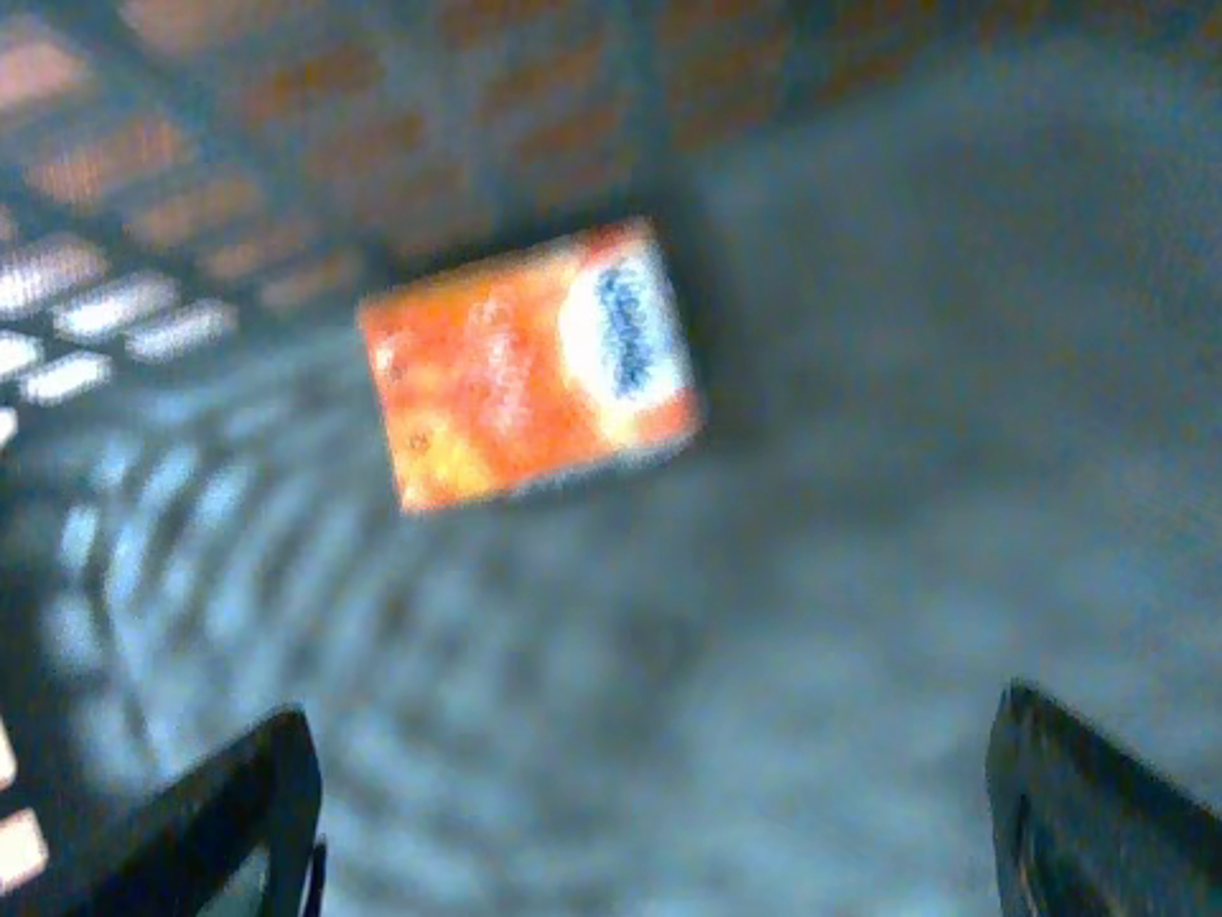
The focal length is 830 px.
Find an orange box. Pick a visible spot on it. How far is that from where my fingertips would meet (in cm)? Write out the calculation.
Where the fingertips would meet: at (624, 752), depth ≈ 9.5 cm
Orange box: at (525, 352), depth ≈ 19.7 cm
Forward = object depth − fingertip depth = 19.7 − 9.5 = 10.2 cm
Right of the fingertips ≈ -2.4 cm
Down from the fingertips ≈ -5.9 cm
Total distance = √(forward² + right² + down²) = √(10.2² + (-2.4)² + (-5.9)²) = 12.0 cm
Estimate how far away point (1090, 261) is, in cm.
21.8
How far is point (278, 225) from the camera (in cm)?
17.3
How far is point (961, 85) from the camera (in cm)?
21.3
